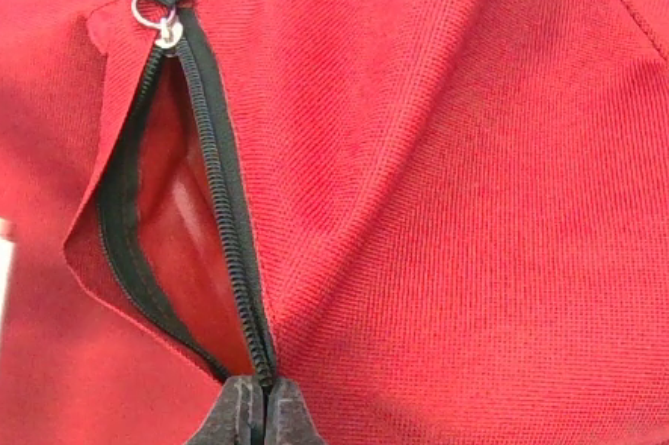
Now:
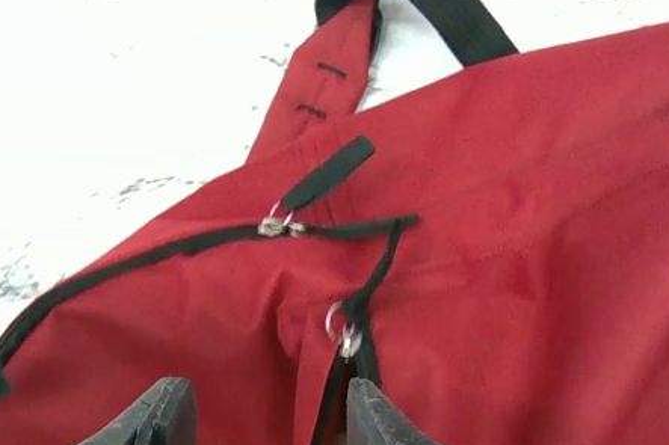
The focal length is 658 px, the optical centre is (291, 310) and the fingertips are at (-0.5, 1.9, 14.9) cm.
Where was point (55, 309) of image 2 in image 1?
out of view
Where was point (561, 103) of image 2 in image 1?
out of view
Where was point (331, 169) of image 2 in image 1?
out of view
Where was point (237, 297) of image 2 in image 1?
[53, 9]
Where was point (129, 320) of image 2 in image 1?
out of view
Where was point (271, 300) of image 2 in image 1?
[85, 5]
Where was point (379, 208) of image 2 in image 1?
out of view
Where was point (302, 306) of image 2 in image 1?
[115, 4]
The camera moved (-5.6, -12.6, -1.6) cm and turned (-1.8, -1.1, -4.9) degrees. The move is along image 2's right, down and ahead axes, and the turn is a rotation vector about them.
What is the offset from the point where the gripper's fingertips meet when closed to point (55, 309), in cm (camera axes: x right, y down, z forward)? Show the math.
Same point in image 1: out of view, so can't triangulate
Depth by eye ≈ 28.0 cm
Right of the camera = (x − centre x) × depth ÷ focal length = (55 − 291) × 28.0 ÷ 658 = -10.0 cm
Down from the camera = (y − centre y) × depth ÷ focal length = (309 − 310) × 28.0 ÷ 658 = 0.0 cm
Offset = (right, down, depth) − fingertips = (-10.0, 0.0, 28.0) − (-0.5, 1.9, 14.9) = (-9.5, -1.9, 13.1) cm
If I closed now, would that point be between the fingertips? no
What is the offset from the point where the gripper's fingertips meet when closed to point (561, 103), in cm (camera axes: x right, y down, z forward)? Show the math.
Same point in image 1: out of view, so can't triangulate
Depth by eye ≈ 26.8 cm
Right of the camera = (x − centre x) × depth ÷ focal length = (561 − 291) × 26.8 ÷ 658 = 11.0 cm
Down from the camera = (y − centre y) × depth ÷ focal length = (103 − 310) × 26.8 ÷ 658 = -8.4 cm
Offset = (right, down, depth) − fingertips = (11.0, -8.4, 26.8) − (-0.5, 1.9, 14.9) = (11.5, -10.3, 11.9) cm
If I closed now, would that point be between the fingertips? no
